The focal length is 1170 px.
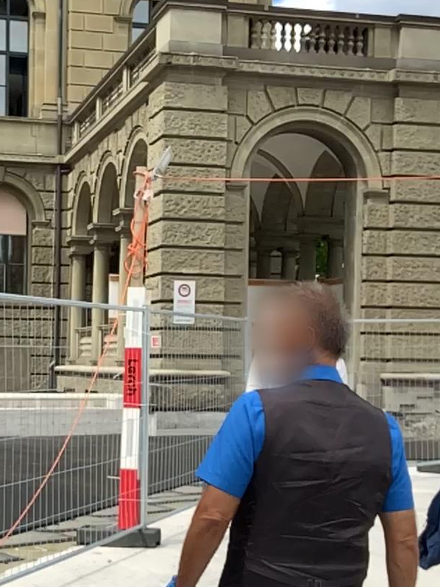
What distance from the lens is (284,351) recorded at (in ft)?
9.68

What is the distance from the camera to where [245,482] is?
2.81 meters

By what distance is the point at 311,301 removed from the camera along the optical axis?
299cm

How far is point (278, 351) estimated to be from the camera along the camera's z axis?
2.95 m

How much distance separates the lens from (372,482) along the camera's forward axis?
2844 mm
